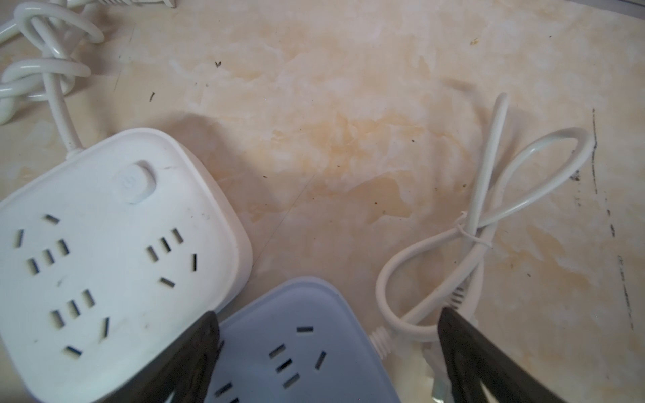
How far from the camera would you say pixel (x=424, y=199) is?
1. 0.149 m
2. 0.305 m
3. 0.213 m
1
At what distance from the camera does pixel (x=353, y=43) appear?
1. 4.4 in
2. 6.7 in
2
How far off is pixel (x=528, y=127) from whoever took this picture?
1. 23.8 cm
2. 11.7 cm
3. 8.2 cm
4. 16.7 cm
4
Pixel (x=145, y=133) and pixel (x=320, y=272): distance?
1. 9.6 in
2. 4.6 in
2
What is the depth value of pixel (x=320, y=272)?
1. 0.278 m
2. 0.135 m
2
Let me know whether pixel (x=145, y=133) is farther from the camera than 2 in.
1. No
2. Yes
2
